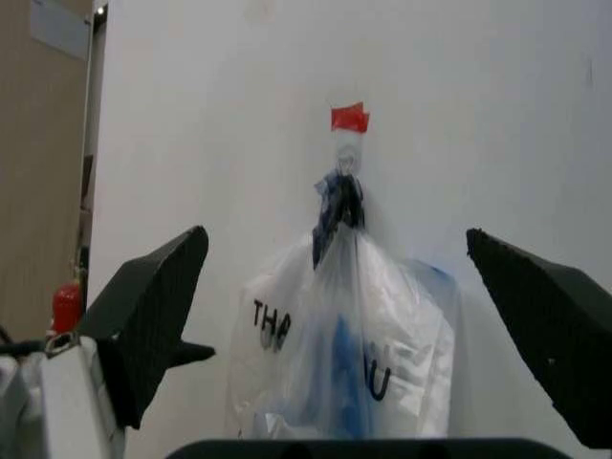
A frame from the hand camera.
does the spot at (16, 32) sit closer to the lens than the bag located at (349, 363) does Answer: no
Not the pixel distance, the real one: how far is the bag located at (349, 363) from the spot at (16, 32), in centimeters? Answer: about 230 cm
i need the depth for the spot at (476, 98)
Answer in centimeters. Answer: about 36 cm
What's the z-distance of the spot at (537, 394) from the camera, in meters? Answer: about 0.31 m
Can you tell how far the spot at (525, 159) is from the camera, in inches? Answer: about 13 in
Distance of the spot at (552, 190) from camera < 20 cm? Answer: no
